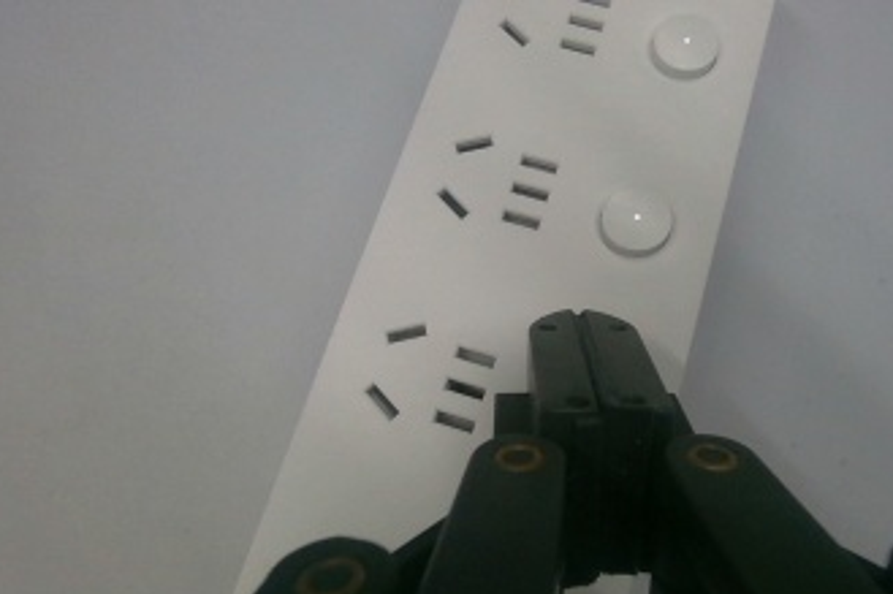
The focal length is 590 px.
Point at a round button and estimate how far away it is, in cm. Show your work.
Location: (636, 221)
Edges: (601, 223), (671, 223)
Size in pixels = 671 - 601 = 70 px
Real size ≈ 1.4 cm
Depth = focal length · real size / size in pixels = 590 · 1.4 / 70 = 11.8 cm
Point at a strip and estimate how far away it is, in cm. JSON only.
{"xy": [508, 231], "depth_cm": 11.8}
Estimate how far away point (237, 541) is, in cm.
13.5
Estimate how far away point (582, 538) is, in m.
0.074
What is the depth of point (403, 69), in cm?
16.3
